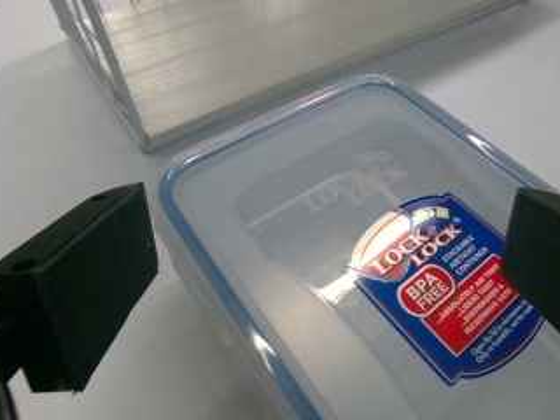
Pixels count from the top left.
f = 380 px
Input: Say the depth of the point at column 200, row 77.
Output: I'd say 262 mm.
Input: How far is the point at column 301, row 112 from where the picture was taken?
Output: 157 mm.
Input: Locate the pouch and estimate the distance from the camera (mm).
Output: I can't find the pouch in this picture.
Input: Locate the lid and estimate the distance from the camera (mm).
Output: column 343, row 289, 115 mm
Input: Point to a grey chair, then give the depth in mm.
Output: I don't see a grey chair.
